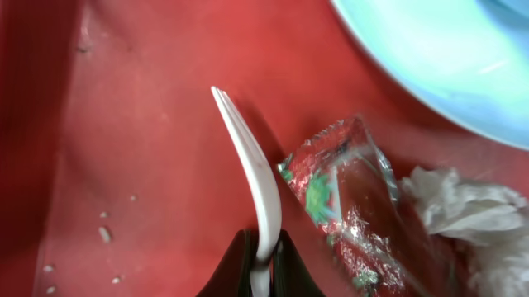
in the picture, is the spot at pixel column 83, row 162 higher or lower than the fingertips Higher.
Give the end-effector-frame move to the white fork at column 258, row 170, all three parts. 2 mm to the left, 24 mm up, 10 mm forward.
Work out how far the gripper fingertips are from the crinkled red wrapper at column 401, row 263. 44 mm.
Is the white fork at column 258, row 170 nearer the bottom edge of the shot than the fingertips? No.
